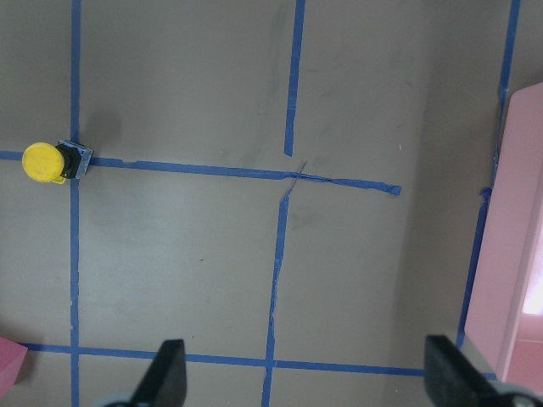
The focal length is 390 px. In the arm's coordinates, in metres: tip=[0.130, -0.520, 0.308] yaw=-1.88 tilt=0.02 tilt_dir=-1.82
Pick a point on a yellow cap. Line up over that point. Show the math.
Yellow cap: pixel (42, 158)
Going straight down, the gripper lands at: (280, 227)
Gap right in the picture: about -0.226 m
Gap up in the picture: about 0.084 m
Picture right, in the arm's axes = (cos(yaw), sin(yaw)) = (cos(-1.88), sin(-1.88)) = (-0.304, -0.953)
Picture up, in the arm's axes = (-sin(yaw), cos(yaw)) = (0.953, -0.304)
Move = gap right * picture right + gap up * picture up = -0.226 * (-0.304, -0.953) + 0.084 * (0.953, -0.304) = (0.149, 0.190) m
Target = tip + move = (0.130, -0.520) + (0.149, 0.190) = (0.279, -0.330) m
Length of the move = sqrt(0.149^2 + 0.190^2) = 0.241 m
Lined up before the move (within 0.02 m)? 0.241 >= 0.02, so no
